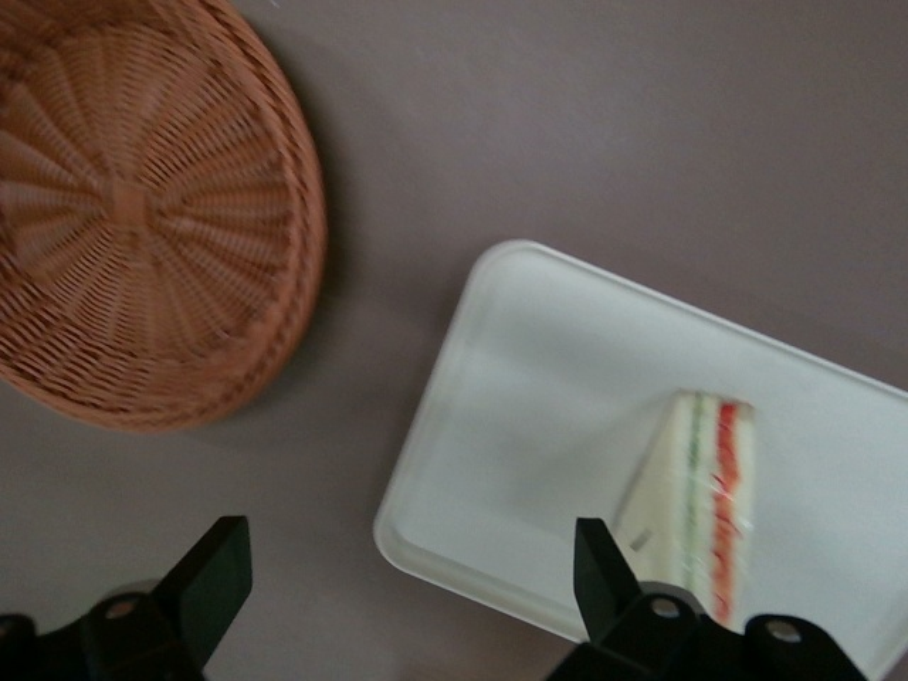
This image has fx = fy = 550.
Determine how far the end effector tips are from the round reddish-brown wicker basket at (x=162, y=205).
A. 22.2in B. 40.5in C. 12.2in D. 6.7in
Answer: C
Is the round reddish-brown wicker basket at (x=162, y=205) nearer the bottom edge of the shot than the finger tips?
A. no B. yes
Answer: A
